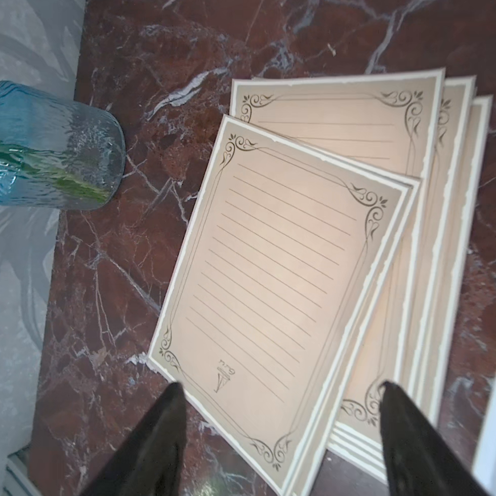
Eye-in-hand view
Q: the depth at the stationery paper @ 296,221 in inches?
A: 11.5 inches
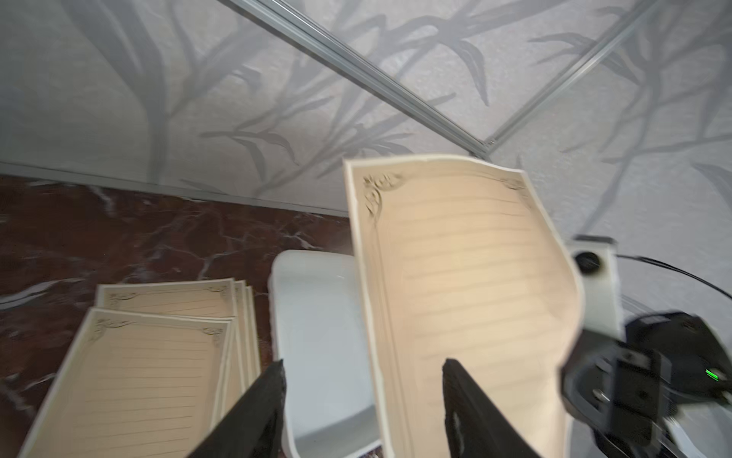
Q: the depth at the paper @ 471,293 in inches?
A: 6.9 inches
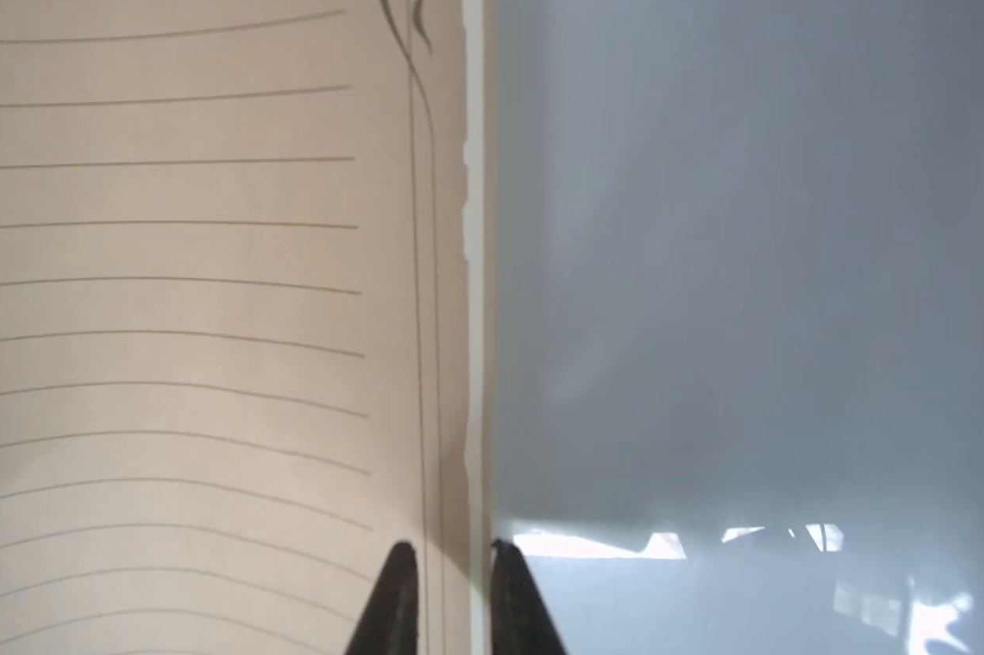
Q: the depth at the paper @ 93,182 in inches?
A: 4.0 inches
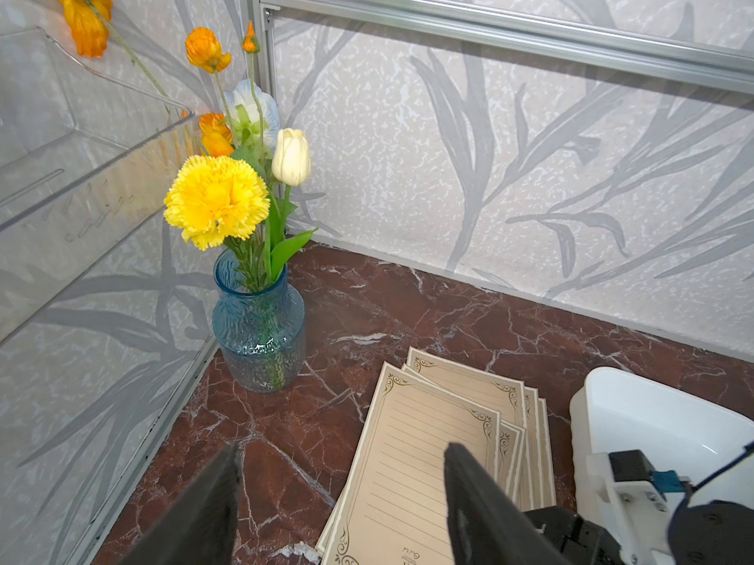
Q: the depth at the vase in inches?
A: 14.6 inches
